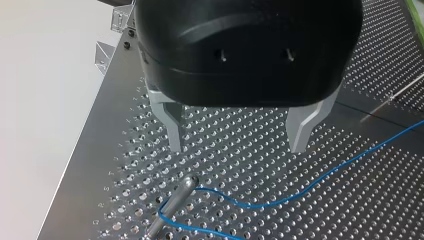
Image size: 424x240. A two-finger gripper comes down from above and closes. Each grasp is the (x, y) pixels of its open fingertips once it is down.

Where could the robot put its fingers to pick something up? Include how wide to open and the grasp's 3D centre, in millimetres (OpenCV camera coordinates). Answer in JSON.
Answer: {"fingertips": [[162, 199], [200, 197]], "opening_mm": 33, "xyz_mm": [-27, 57, 250]}

